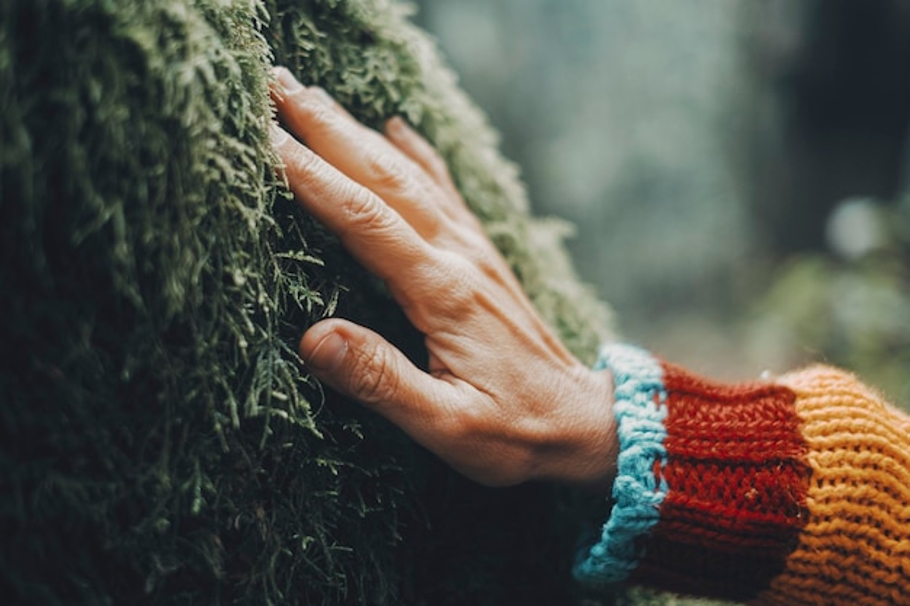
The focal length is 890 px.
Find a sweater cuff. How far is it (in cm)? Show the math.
Pixel: (699, 481)
Opposite edges: (691, 374), (708, 595)
Size in pixels = sqrt((708 - 691)**2 + (595 - 374)**2) = 222 px
True size ~ 9.0 cm
Distance from the camera = focal length * true size / size in pixels = 890 * 9.0 / 222 = 36.1 cm
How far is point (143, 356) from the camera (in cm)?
27.5
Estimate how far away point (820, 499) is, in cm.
35.6
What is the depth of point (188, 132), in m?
0.276
